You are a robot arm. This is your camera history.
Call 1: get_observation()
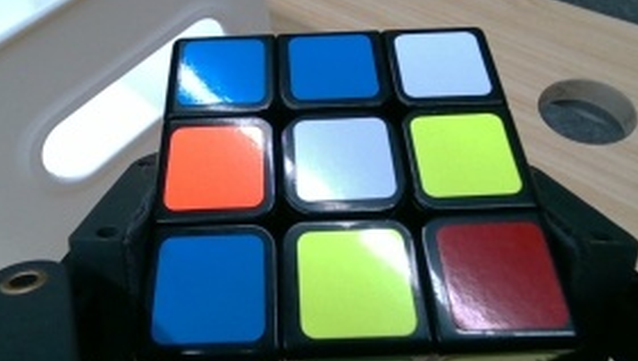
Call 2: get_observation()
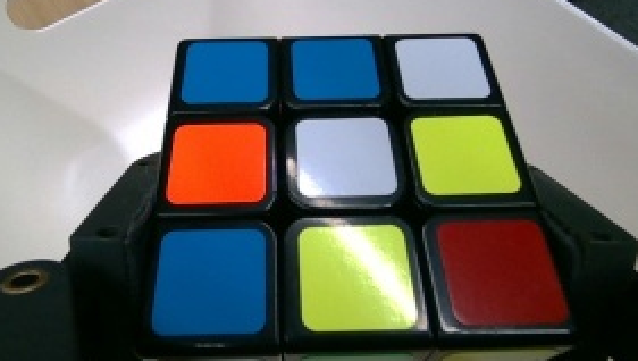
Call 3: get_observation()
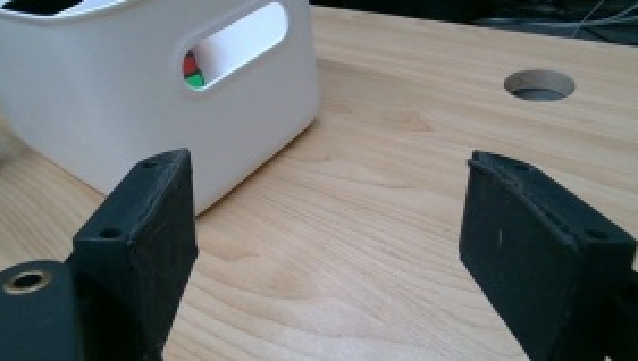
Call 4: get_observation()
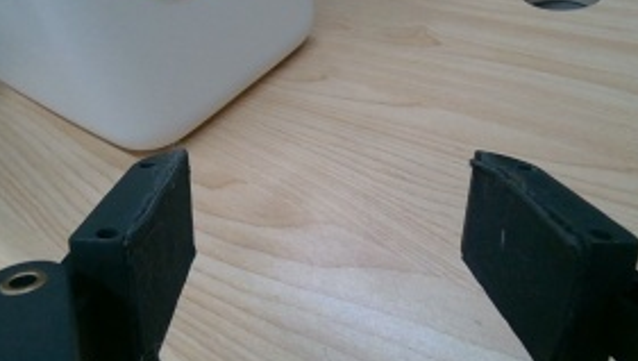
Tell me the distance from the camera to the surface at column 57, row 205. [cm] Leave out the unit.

26.5

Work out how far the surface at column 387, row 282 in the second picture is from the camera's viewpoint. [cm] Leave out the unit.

7.1

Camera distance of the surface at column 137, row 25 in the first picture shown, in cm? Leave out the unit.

15.7

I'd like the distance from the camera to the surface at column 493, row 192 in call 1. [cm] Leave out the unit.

7.9

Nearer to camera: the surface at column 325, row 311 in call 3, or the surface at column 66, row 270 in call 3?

surface at column 66, row 270 in call 3

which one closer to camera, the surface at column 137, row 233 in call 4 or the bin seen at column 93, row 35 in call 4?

surface at column 137, row 233 in call 4

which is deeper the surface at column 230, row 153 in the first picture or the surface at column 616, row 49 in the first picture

surface at column 616, row 49 in the first picture

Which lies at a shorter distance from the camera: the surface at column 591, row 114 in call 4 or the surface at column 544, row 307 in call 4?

surface at column 544, row 307 in call 4

